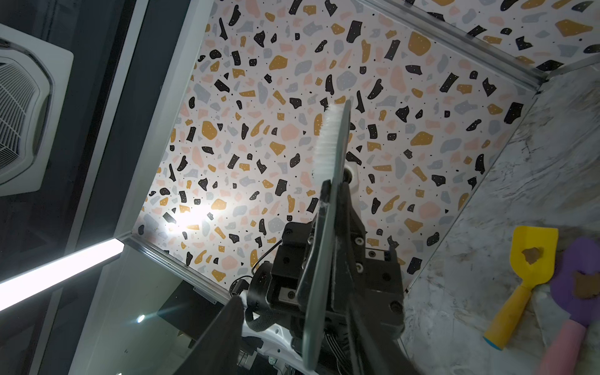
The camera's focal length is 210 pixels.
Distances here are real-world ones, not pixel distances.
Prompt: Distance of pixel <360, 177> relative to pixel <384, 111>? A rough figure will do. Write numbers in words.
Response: twenty centimetres

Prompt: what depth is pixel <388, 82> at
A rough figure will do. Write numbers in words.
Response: sixty-three centimetres

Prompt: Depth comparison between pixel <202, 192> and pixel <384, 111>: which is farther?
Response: pixel <202, 192>

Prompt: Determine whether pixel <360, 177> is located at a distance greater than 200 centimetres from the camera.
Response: nope

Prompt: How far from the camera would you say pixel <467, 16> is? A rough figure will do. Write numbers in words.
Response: fifty-one centimetres

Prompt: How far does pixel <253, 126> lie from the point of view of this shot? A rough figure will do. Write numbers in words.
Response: seventy-two centimetres

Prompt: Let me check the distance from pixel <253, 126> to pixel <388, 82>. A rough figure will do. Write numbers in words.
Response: forty-four centimetres

